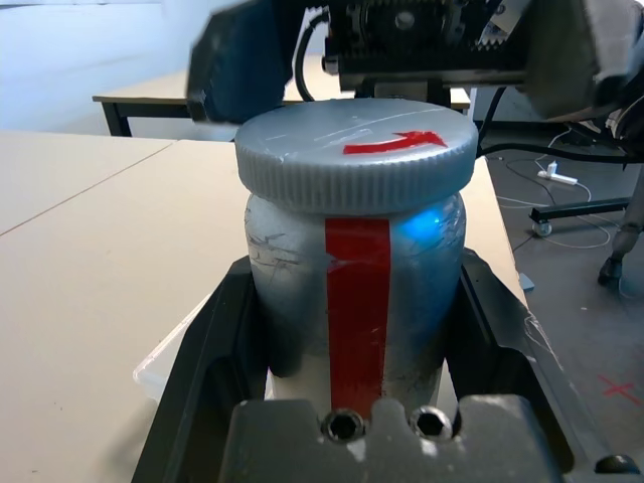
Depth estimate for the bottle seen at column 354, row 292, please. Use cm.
About 8.4 cm from the camera.
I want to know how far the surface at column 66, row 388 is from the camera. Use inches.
10.9 in.
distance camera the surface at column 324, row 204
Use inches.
2.9 in, roughly.
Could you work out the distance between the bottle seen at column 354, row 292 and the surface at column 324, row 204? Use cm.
Around 2.1 cm.
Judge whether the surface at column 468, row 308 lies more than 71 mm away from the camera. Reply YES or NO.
YES
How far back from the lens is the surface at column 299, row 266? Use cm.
It's about 8.4 cm away.
